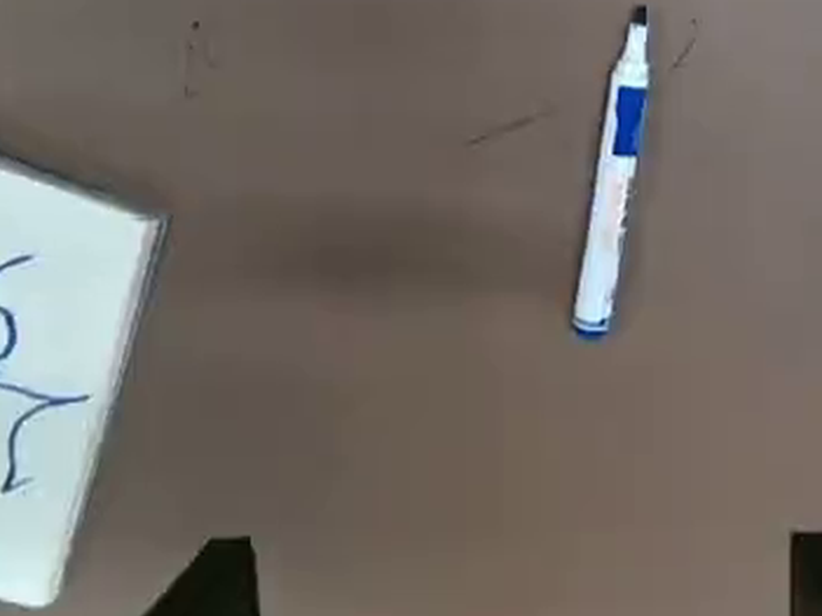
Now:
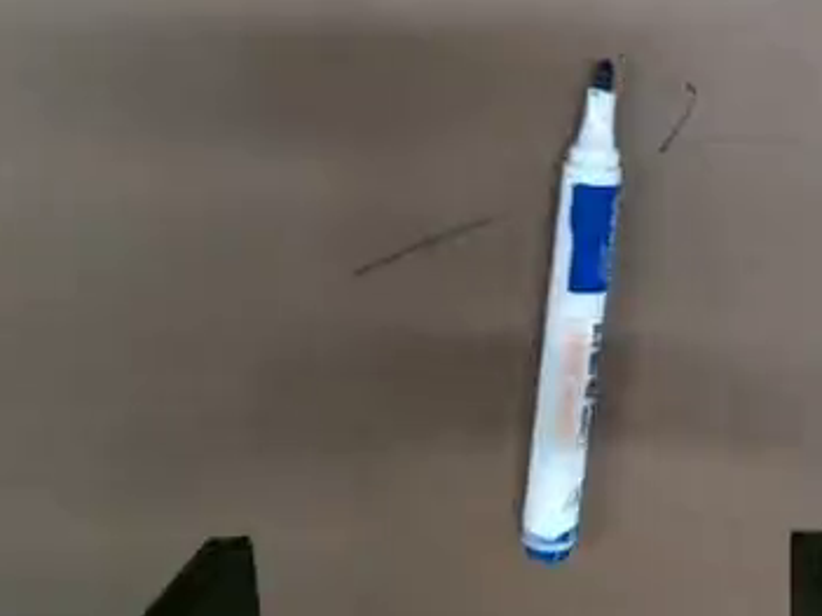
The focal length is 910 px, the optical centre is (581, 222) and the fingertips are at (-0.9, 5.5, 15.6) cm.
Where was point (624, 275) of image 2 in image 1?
[648, 150]
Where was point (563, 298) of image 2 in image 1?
[609, 159]
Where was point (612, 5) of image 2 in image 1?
out of view
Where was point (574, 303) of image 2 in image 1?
[617, 162]
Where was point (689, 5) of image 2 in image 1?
out of view
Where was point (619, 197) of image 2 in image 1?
[647, 96]
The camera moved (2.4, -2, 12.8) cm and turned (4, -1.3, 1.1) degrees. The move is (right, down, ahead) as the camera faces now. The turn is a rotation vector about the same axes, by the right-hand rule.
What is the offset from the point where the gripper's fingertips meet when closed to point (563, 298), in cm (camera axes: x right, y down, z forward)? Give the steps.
Match in image 1: (609, 159)
Lens distortion: small
Corrected for the turn = (609, 159) rotated by (-4, 1.3, -1.1) degrees = (629, 222)
Shift in y = 222 - 298 = -76 px
Pixels from centre = 222 - 222 = 0 px
Depth = (focal length * move down - pixels from centre * move ahead) / shift = (910 * (-2) - 0 * 12.8) / (-76) = (-1820 - 0) / (-76) = -1820 / (-76) = 23.9 cm
Right of the camera = (x - centre x) * depth / focal length = (563 - 581) * 23.9 / 910 = -0.5 cm
Down from the camera = (y - centre y) * depth / focal length = (298 - 222) * 23.9 / 910 = 2.0 cm
Offset = (right, down, depth) - fingertips = (-0.5, 2.0, 23.9) - (-0.9, 5.5, 15.6) = (0.4, -3.5, 8.3) cm
Between the fingers? no
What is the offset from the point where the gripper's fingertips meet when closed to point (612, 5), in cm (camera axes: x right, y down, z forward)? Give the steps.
Match in image 1: out of view, so can't triangulate
Depth ≈ 22.8 cm
Right of the camera = (x - centre x) * depth / focal length = (612 - 581) * 22.8 / 910 = 0.8 cm
Down from the camera = (y - centre y) * depth / focal length = (5 - 222) * 22.8 / 910 = -5.4 cm
Offset = (right, down, depth) - fingertips = (0.8, -5.4, 22.8) - (-0.9, 5.5, 15.6) = (1.7, -10.9, 7.2) cm
Between the fingers? no
